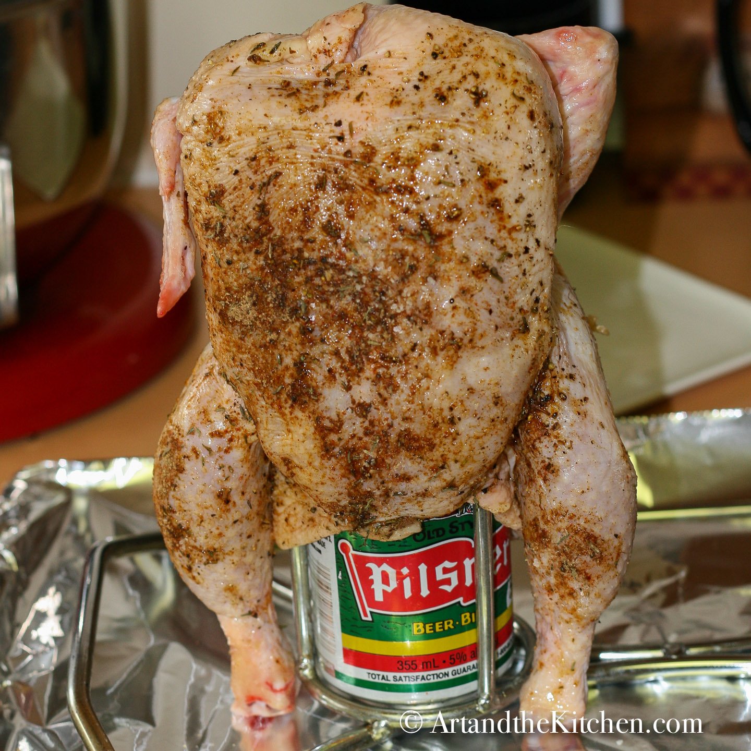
Input: Width of the beer can greater than 10 centimeters?
Output: nope
